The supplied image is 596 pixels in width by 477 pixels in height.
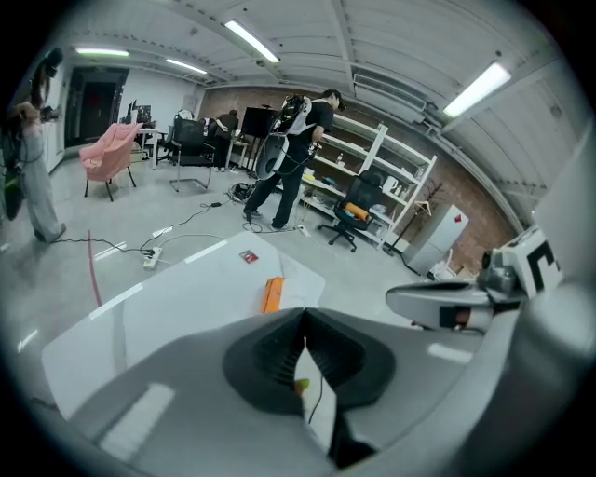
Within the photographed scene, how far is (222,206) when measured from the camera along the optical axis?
64.07 inches

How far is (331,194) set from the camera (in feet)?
10.17

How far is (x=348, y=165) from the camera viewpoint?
2677 mm

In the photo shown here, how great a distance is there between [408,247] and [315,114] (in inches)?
123.75

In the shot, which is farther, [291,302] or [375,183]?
[375,183]

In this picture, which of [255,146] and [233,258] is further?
[255,146]

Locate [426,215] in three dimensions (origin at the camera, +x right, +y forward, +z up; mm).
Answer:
(2725, 2457, 506)

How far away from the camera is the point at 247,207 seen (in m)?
1.58

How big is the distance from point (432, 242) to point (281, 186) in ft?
10.49

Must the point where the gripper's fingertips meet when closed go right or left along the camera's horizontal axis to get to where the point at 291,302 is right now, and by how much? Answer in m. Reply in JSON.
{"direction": "left", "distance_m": 0.042}

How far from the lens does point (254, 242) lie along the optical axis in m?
0.67

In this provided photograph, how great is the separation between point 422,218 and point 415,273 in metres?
1.21

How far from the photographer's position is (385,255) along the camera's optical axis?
7.959 ft

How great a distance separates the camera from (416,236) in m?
2.61

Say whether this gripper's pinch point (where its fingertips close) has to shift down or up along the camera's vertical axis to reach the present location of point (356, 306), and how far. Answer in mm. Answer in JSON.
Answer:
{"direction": "down", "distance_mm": 564}

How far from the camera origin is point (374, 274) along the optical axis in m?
1.74

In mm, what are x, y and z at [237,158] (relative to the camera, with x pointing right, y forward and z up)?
(-1877, 3548, 2328)

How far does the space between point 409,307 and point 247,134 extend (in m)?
4.15

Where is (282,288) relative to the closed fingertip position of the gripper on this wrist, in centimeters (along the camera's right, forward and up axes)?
(-7.1, 31.7, -10.4)

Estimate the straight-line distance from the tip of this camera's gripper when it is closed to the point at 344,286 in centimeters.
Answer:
135.3

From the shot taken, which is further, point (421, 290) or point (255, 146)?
point (255, 146)

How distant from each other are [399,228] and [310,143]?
2649mm

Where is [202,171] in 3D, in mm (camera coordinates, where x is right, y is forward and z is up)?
(-2047, 2357, 1372)

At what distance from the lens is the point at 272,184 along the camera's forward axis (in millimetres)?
1490

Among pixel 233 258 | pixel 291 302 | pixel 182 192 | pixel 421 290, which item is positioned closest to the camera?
pixel 421 290

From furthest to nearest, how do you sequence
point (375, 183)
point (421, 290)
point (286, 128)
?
point (375, 183) > point (286, 128) > point (421, 290)

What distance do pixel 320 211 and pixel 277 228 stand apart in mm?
1538
